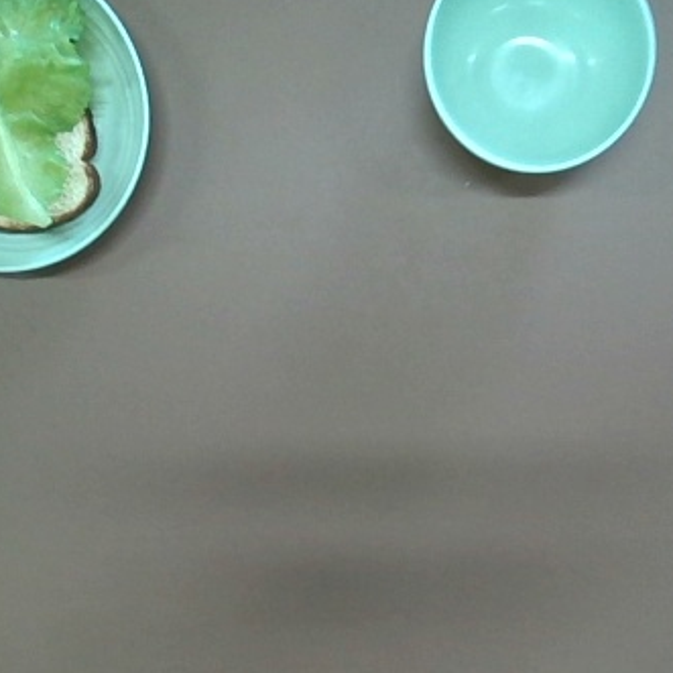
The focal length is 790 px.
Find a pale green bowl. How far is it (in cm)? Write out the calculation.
Position in the image: (537, 39)
Endpoints: (423, 51), (655, 51)
Size in the image = 655 - 423 = 232 px
Physical size ≈ 13.6 cm
Distance = focal length * physical size / size in the image = 790 * 13.6 / 232 = 46.3 cm
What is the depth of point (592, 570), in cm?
55.6
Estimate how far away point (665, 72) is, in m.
0.51
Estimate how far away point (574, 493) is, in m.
0.55
